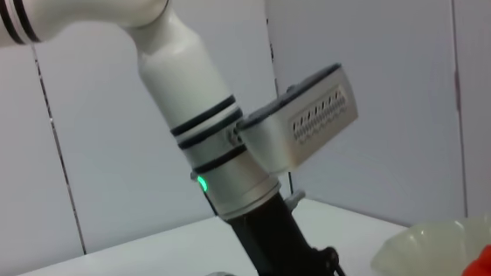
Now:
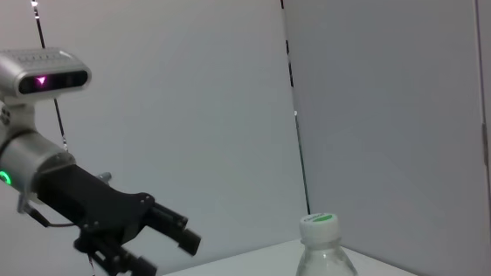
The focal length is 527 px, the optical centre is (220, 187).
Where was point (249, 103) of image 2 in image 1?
[229, 64]
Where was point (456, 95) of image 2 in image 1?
[430, 46]
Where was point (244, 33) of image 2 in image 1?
out of view
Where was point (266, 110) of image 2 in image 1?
[246, 71]
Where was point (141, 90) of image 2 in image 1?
[121, 52]
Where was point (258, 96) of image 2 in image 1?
[237, 57]
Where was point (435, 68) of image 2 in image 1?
[409, 21]
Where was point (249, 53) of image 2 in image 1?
[227, 14]
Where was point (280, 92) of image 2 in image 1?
[258, 52]
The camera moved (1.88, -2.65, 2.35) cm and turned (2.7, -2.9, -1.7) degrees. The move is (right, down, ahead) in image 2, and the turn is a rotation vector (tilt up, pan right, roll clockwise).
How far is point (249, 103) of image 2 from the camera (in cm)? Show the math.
Same point in image 1: (229, 64)
Lens distortion: small
With the camera's turn undone = (229, 64) rotated by (-2.7, 2.9, 1.7) degrees = (259, 90)
Shift in y = 90 - 103 = -13 px
Pixels from centre = 90 - 187 = -97 px
Depth = (focal length × move down - pixels from centre × move ahead) / shift = (527 × (-2.65) - (-97) × 2.35) / (-13) = (-1396.55 - (-227.95)) / (-13) = -1168.6 / (-13) = 89.9 cm
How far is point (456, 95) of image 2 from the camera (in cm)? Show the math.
Same point in image 1: (430, 46)
Lens distortion: small
With the camera's turn undone = (430, 46) rotated by (-2.7, 2.9, 1.7) degrees = (463, 76)
Shift in y = 76 - 95 = -19 px
Pixels from centre = 76 - 187 = -111 px
Depth = (focal length × move down - pixels from centre × move ahead) / shift = (527 × (-2.65) - (-111) × 2.35) / (-19) = (-1396.55 - (-260.85)) / (-19) = -1135.7 / (-19) = 59.8 cm
